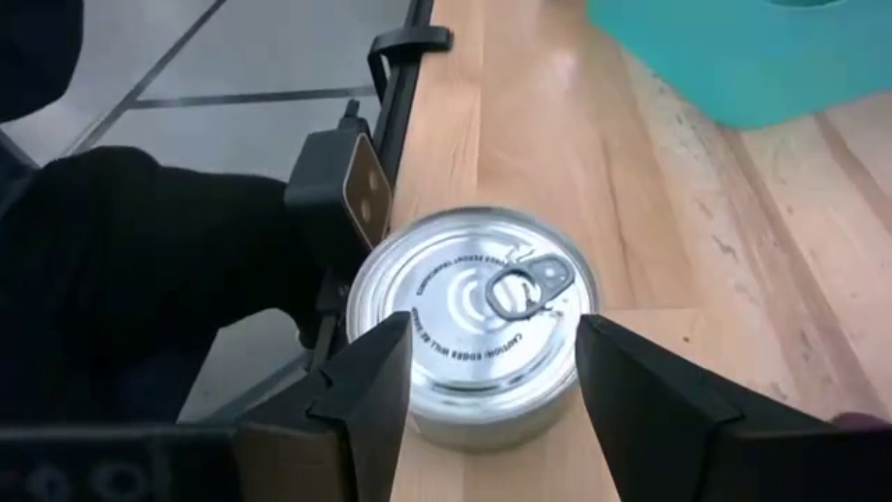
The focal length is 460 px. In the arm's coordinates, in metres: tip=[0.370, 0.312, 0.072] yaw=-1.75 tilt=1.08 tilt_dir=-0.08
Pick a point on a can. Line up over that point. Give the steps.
Can: pixel (488, 276)
Where the gripper would land: (506, 391)
Offset right in the picture: about -0.002 m
Offset up in the picture: about 0.040 m
Picture right, in the arm's axes = (cos(yaw), sin(yaw)) = (cos(-1.75), sin(-1.75)) = (-0.178, -0.984)
Picture up, in the arm's axes = (-sin(yaw), cos(yaw)) = (0.984, -0.178)
Move = offset right * picture right + offset up * picture up = -0.002 * (-0.178, -0.984) + 0.040 * (0.984, -0.178) = (0.040, -0.005) m
Target = tip + move = (0.370, 0.312) + (0.040, -0.005) = (0.410, 0.307) m
Distance to move = sqrt(0.040^2 + (-0.005)^2) = 0.040 m
Lined up before the move (within 0.02 m)? 0.040 >= 0.02, so no
